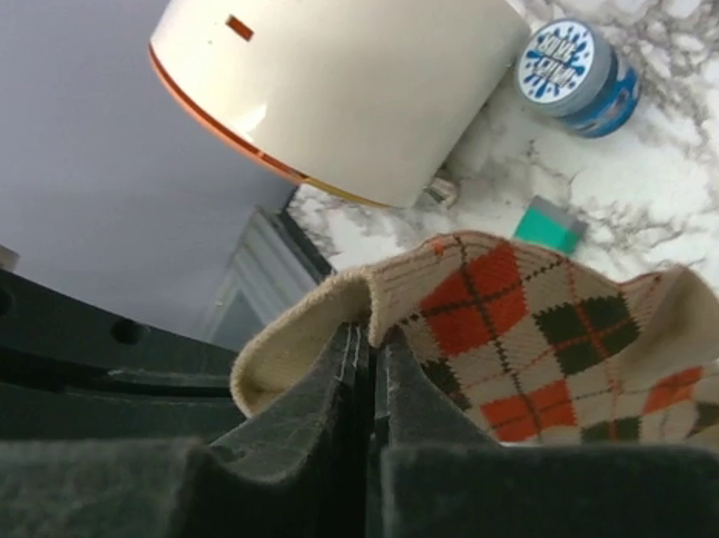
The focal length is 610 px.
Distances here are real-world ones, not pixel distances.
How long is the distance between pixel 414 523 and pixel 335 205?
64.1 centimetres

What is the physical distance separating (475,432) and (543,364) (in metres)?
0.118

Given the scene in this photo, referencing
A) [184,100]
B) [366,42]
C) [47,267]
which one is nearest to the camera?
[366,42]

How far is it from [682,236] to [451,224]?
0.202 meters

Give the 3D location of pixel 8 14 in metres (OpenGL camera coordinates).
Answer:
(-0.295, 0.214, -0.520)

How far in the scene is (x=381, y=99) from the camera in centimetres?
39.9

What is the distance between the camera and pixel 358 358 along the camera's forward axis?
0.117m

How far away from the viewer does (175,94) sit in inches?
16.14

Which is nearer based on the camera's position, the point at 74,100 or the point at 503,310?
the point at 503,310

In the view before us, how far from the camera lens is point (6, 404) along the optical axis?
0.149 meters

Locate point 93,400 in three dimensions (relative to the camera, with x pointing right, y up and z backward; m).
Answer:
(-0.068, -0.033, -0.158)

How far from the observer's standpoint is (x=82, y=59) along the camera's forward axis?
22.37 inches

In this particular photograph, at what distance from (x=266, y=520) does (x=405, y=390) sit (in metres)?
0.053

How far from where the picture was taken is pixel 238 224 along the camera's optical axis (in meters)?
0.763

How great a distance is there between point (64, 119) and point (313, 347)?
21.16 inches

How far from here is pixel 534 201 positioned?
0.456 m

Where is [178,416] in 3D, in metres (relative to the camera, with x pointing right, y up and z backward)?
(-0.048, -0.039, -0.163)

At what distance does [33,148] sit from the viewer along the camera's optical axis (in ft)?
1.942

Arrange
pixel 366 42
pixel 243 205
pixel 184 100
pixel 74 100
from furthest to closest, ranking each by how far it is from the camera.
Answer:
pixel 243 205 > pixel 74 100 > pixel 184 100 > pixel 366 42

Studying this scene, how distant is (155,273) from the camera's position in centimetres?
74.3

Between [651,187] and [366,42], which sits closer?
[366,42]

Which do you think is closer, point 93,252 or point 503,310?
point 503,310

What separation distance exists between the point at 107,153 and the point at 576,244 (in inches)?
18.48
